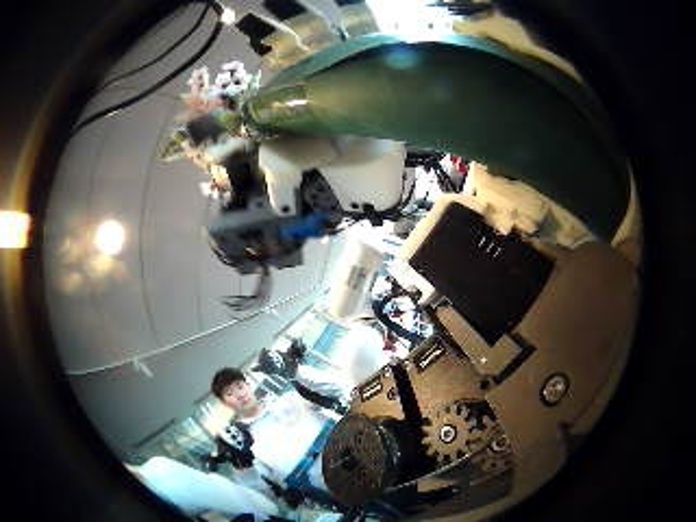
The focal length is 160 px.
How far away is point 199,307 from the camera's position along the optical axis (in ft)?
4.169

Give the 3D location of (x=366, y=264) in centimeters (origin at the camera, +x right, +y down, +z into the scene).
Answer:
(4.6, 1.4, 31.8)

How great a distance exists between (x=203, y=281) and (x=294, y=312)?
5.838 ft

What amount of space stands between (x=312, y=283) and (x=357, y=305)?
9.115 feet

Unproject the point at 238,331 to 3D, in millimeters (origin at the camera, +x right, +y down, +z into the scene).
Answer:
(-1367, 976, 1798)

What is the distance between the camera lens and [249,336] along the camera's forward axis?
6.487 ft

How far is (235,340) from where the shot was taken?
70.26 inches

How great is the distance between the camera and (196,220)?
43.41 inches

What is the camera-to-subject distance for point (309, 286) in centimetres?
296.7

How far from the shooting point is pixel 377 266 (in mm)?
328

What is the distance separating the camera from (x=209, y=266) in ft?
4.317

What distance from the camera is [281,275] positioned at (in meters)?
2.256

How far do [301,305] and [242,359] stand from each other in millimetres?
1375

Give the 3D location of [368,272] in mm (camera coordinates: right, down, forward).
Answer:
(51, 32, 325)

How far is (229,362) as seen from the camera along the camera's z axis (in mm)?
1716
